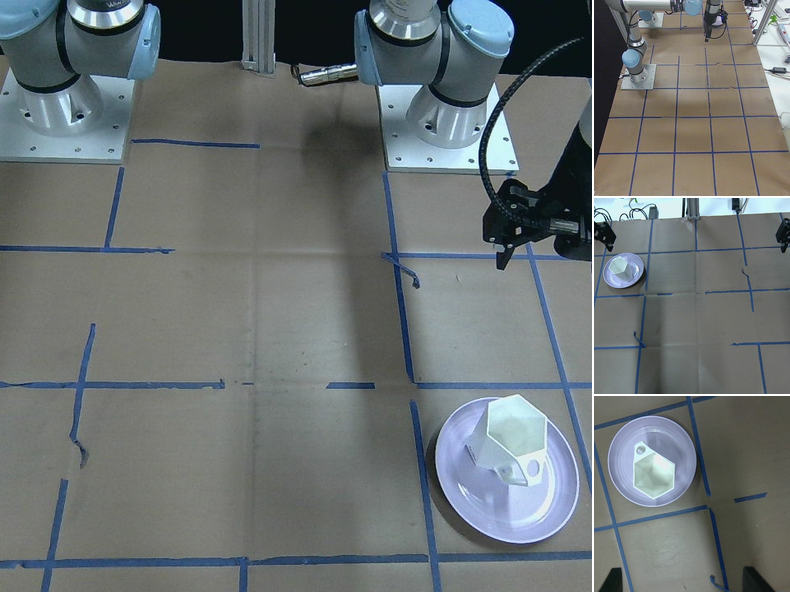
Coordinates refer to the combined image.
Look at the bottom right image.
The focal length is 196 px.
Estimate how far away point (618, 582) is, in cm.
13.4
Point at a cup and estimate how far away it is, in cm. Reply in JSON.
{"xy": [653, 474], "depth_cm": 43.2}
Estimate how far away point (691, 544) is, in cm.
48.1
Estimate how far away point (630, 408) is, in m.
0.447
